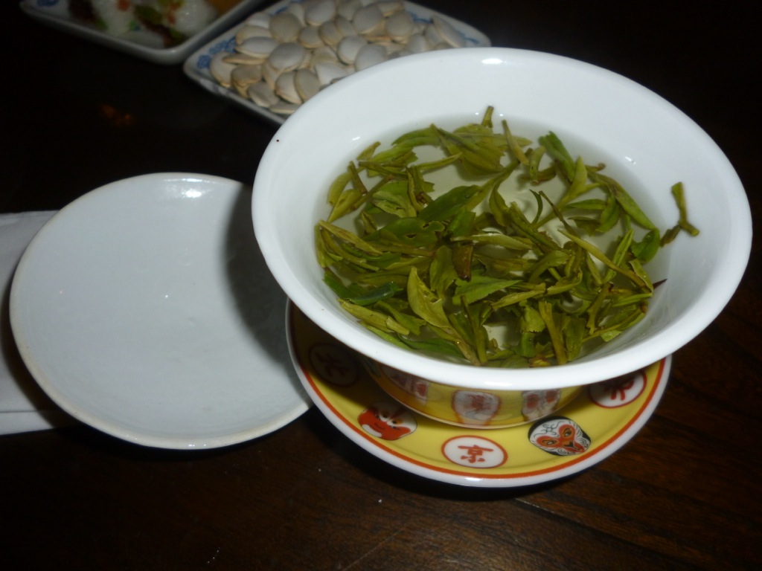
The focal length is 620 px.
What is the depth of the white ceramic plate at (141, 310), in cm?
18.7
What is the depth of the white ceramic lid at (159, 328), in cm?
18.7
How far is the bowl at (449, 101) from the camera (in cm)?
16.3
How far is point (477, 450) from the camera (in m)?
0.172
